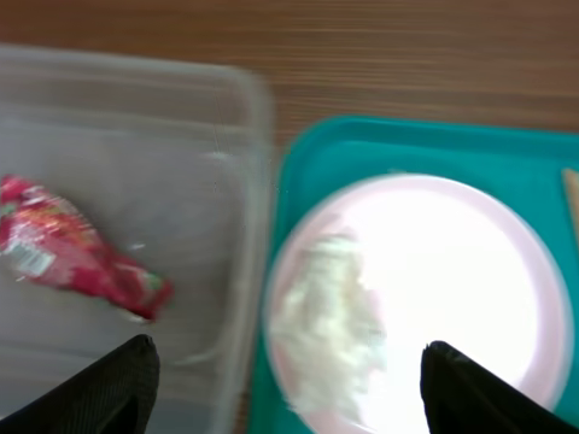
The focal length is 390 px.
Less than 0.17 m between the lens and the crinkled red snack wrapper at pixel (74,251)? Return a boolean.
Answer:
False
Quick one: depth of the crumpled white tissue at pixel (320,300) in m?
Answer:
Looks like 0.262 m.
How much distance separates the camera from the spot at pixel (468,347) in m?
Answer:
Depth: 0.258 m.
